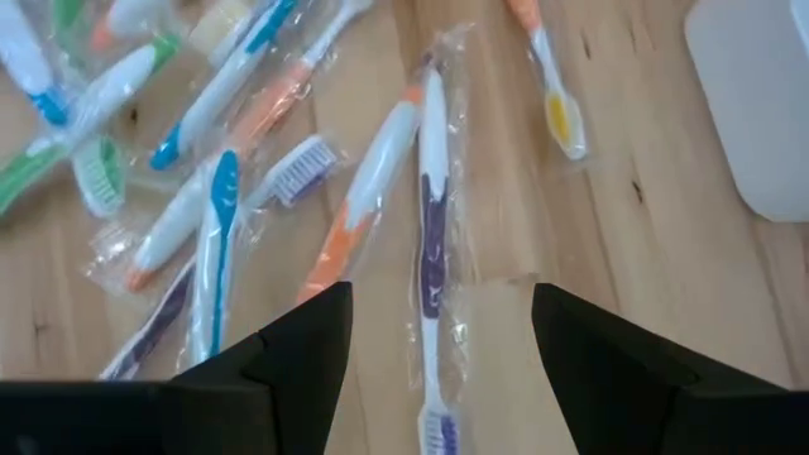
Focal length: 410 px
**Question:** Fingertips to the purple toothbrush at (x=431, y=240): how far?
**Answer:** 2.9 inches

